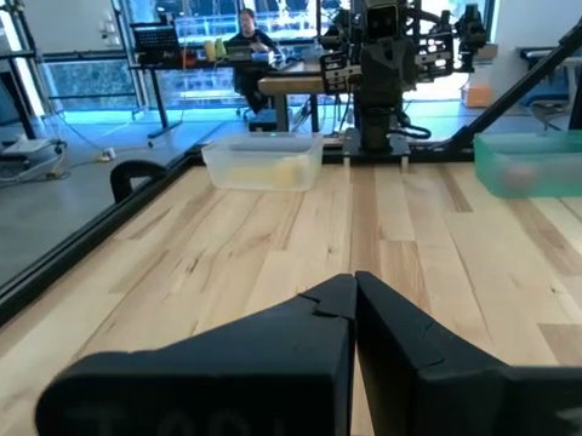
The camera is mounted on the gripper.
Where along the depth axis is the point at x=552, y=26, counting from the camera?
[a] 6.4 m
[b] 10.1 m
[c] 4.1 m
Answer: [c] 4.1 m
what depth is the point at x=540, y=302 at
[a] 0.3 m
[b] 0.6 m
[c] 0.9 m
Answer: [a] 0.3 m
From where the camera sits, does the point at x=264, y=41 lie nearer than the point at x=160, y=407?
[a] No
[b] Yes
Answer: [a] No
